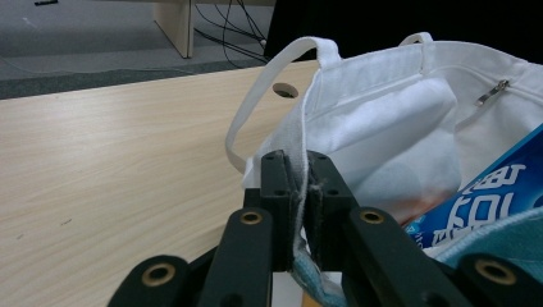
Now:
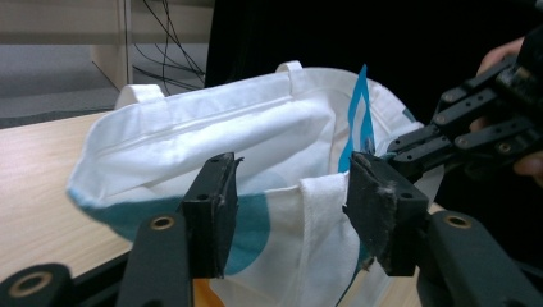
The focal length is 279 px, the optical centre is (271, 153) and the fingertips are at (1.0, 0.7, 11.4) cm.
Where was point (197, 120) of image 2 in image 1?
[354, 97]
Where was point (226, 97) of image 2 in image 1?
[379, 68]
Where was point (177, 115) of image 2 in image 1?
[341, 88]
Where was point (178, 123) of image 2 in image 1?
[340, 99]
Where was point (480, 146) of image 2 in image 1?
out of view
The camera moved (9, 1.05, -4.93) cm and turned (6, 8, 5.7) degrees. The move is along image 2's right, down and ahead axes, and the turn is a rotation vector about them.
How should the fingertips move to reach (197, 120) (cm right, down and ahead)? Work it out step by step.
Match in image 1: (354, 97)
Lens distortion: small
Corrected for the turn = (354, 97) rotated by (-6, -8, -5.7) degrees = (308, 122)
Disparity in x = 308 - 197 = 111 px
Pixels from centre = 308 - 271 = 37 px
Depth = (focal length * move right - pixels from centre * move ahead) / disparity = (279 * 9 - 37 * (-4.93)) / 111 = (2511 - (-182.41)) / 111 = 2693.41 / 111 = 24.3 cm
Right of the camera = (x - centre x) * depth / focal length = (197 - 271) * 24.3 / 279 = -6.4 cm
Down from the camera = (y - centre y) * depth / focal length = (120 - 153) * 24.3 / 279 = -2.9 cm
From the fingertips = (right, down, depth) - fingertips = (-6.4, -2.9, 24.3) - (1.0, 0.7, 11.4) = (-7.4, -3.6, 12.9) cm
Between the fingers? no
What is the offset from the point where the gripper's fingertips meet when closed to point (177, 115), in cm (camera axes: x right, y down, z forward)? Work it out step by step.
Match in image 1: (341, 88)
Lens distortion: small
Corrected for the turn = (341, 88) rotated by (-6, -8, -5.7) degrees = (295, 115)
Disparity in x = 295 - 177 = 118 px
Pixels from centre = 295 - 271 = 24 px
Depth = (focal length * move right - pixels from centre * move ahead) / disparity = (279 * 9 - 24 * (-4.93)) / 118 = (2511 - (-118.32)) / 118 = 2629.32 / 118 = 22.3 cm
Right of the camera = (x - centre x) * depth / focal length = (177 - 271) * 22.3 / 279 = -7.5 cm
Down from the camera = (y - centre y) * depth / focal length = (115 - 153) * 22.3 / 279 = -3.0 cm
From the fingertips = (right, down, depth) - fingertips = (-7.5, -3.0, 22.3) - (1.0, 0.7, 11.4) = (-8.5, -3.7, 10.9) cm
Between the fingers? no
